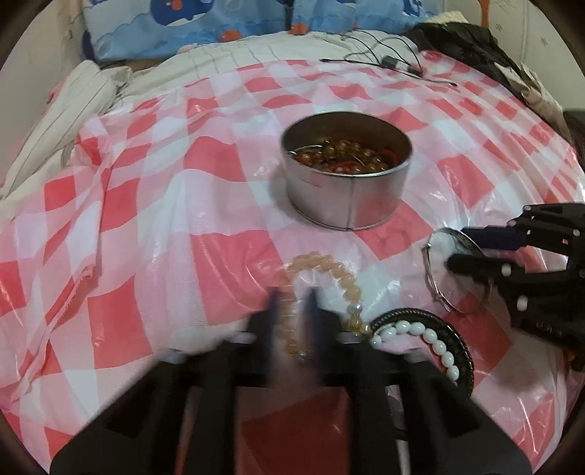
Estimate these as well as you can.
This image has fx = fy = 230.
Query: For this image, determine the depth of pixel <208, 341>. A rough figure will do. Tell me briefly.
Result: The scene depth at pixel <208, 341> is 0.09 metres.
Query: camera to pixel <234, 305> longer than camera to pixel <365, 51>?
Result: no
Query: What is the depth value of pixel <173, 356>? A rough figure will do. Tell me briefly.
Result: The camera sees pixel <173, 356> at a depth of 0.07 metres.
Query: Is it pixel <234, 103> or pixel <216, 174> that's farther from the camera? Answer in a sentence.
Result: From the camera's viewpoint, the farther of pixel <234, 103> and pixel <216, 174> is pixel <234, 103>.
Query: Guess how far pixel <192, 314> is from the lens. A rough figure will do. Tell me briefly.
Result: The z-distance from the camera to pixel <192, 314> is 0.09 metres.
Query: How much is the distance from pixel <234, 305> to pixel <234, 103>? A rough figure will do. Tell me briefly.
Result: Pixel <234, 305> and pixel <234, 103> sit about 0.30 metres from each other.
